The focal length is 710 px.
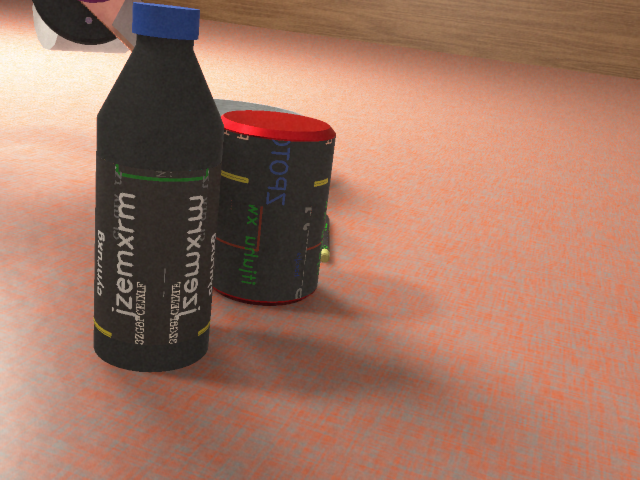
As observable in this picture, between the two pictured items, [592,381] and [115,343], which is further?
[592,381]

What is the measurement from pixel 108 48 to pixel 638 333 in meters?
0.53

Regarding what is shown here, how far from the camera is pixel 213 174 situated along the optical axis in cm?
33.5

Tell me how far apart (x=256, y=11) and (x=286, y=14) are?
0.581ft

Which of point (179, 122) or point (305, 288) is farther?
point (305, 288)

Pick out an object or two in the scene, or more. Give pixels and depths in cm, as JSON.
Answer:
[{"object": "can", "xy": [272, 206], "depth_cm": 41.3}, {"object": "pencil", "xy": [326, 242], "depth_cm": 54.5}]

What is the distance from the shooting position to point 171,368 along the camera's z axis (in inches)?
13.88

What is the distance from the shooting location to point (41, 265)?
45.8 centimetres

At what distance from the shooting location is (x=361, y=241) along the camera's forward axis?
58.0cm

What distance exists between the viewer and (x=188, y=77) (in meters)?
0.32

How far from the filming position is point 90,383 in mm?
333

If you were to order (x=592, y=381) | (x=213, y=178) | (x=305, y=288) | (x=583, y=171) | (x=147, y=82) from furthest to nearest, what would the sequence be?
(x=583, y=171) → (x=305, y=288) → (x=592, y=381) → (x=213, y=178) → (x=147, y=82)

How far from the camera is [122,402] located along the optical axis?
0.32 meters

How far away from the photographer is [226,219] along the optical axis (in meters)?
0.42

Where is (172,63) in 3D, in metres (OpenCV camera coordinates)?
(-0.066, -0.079, 0.316)

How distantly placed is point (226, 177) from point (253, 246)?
0.04 metres

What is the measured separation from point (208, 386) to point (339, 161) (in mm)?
549

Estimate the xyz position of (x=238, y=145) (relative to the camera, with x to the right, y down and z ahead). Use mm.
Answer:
(-47, -54, 407)
